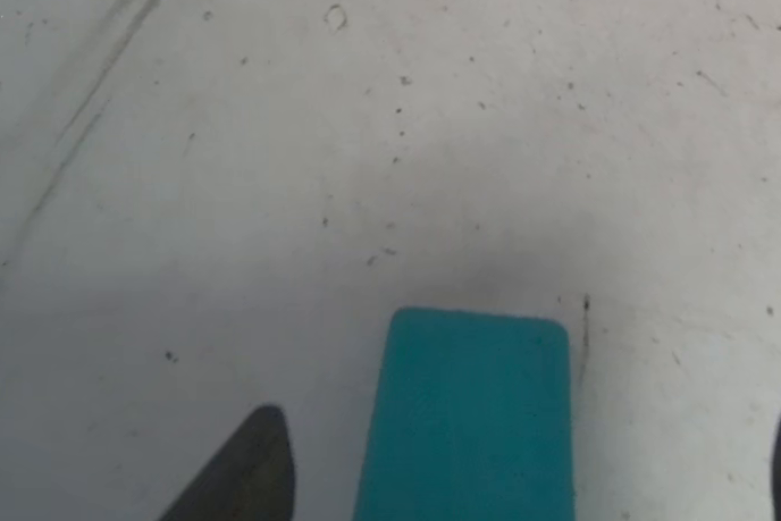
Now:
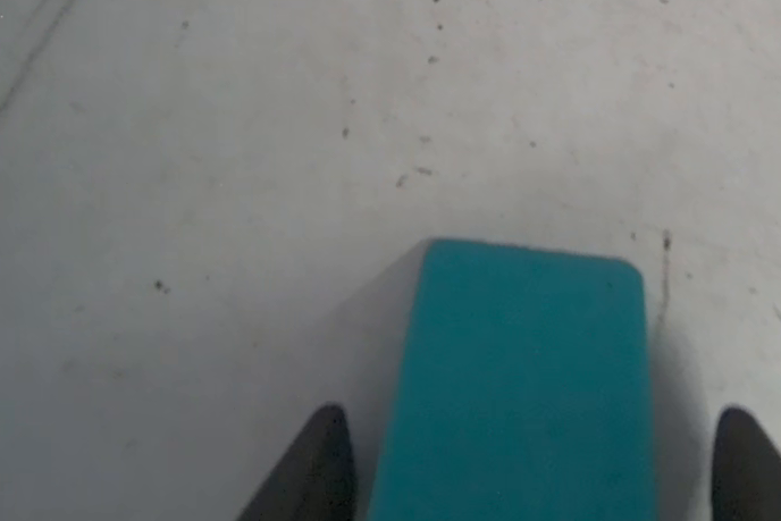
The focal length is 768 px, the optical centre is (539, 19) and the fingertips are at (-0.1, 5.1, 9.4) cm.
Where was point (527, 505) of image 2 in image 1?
[475, 511]
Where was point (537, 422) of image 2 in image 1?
[482, 448]
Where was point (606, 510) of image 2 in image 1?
[537, 513]
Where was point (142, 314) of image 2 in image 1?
[155, 381]
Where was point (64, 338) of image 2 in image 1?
[87, 404]
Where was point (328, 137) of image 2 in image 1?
[311, 227]
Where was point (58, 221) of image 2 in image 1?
[83, 305]
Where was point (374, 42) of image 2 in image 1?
[348, 147]
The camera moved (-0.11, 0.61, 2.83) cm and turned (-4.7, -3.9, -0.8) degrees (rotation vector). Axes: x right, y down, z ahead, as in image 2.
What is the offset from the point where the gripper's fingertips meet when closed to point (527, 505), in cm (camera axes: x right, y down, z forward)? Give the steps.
In image 1: (475, 511)
Lens distortion: small, but non-square pixels can throw off triangulation
Estimated depth ≈ 7.8 cm
Right of the camera ≈ -0.1 cm
Down from the camera ≈ 4.6 cm
From the fingertips = (right, down, depth) - fingertips = (-0.1, 4.6, 7.8) - (-0.1, 5.1, 9.4) = (0.0, -0.5, -1.6) cm
Would closing now pinch that exact spot? maybe
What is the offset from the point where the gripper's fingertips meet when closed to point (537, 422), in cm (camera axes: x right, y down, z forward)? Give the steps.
In image 1: (482, 448)
Lens distortion: small, but non-square pixels can throw off triangulation
Estimated depth ≈ 8.3 cm
Right of the camera ≈ 0.0 cm
Down from the camera ≈ 4.1 cm
From the fingertips = (right, down, depth) - fingertips = (0.0, 4.1, 8.3) - (-0.1, 5.1, 9.4) = (0.1, -1.0, -1.1) cm
Would closing now pinch that exact spot? maybe
